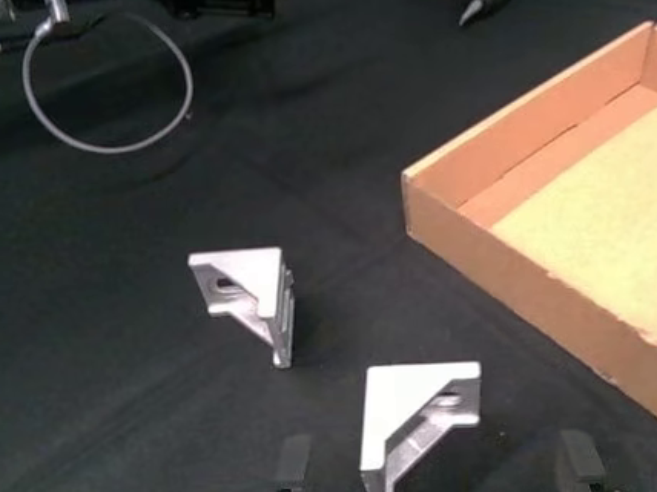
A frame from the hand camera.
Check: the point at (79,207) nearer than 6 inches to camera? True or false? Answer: False
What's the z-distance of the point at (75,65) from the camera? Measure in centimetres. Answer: Roughly 46.8 centimetres
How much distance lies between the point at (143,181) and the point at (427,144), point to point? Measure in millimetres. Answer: Roughly 168 millimetres
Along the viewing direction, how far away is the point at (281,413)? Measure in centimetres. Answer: Roughly 24.6 centimetres
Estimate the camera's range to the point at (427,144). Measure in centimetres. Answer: Roughly 35.5 centimetres
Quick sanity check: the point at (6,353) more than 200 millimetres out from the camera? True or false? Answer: True
